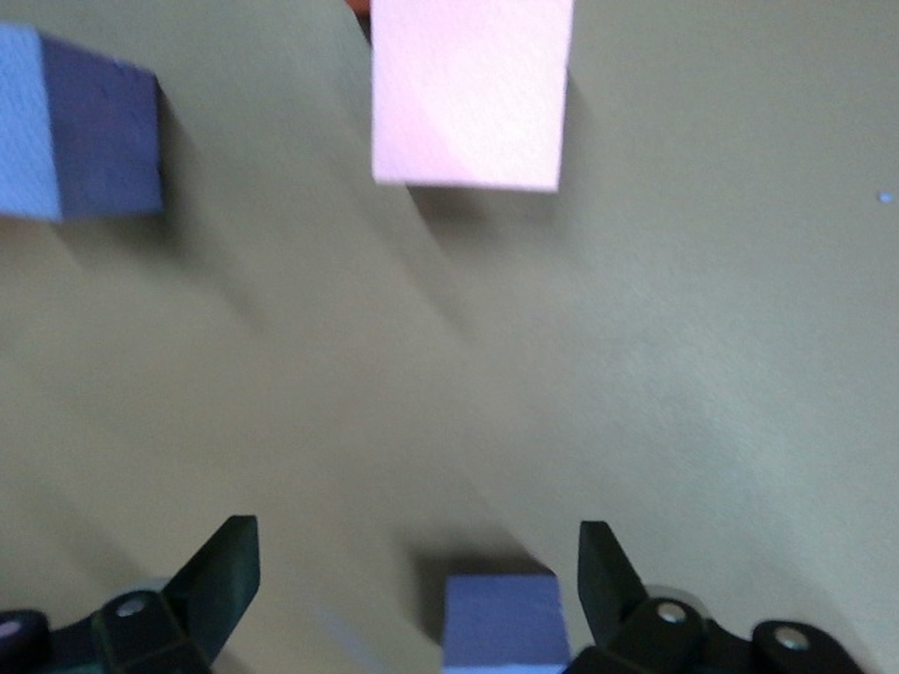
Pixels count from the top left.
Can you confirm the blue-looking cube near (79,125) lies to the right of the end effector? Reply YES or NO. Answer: NO.
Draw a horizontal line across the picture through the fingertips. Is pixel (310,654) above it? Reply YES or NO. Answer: NO.
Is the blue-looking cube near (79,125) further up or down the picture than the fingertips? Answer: In the picture, the blue-looking cube near (79,125) appears further up.
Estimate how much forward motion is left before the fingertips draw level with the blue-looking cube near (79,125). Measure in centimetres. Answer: The blue-looking cube near (79,125): 4.1 centimetres.
